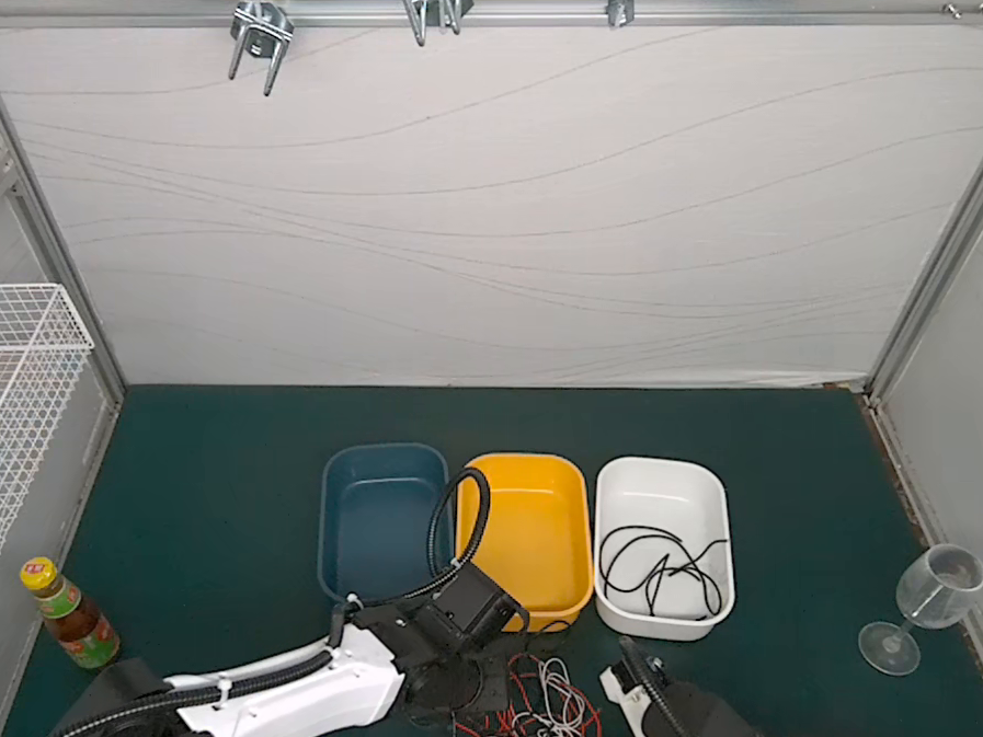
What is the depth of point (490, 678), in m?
0.781
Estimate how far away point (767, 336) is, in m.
1.198
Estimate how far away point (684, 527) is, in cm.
107.8
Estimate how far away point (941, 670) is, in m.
0.947
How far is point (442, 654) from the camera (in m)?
0.633
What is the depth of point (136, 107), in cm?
92.7
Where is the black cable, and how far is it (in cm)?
(701, 574), 101.8 cm
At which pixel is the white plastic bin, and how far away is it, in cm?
(664, 569), 100.5 cm
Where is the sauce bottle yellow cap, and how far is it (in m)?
(89, 640), 0.887 m
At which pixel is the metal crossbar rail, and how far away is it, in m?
(235, 6), 0.787 m
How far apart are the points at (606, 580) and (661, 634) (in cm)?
9.7
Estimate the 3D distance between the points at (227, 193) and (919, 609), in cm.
95.2
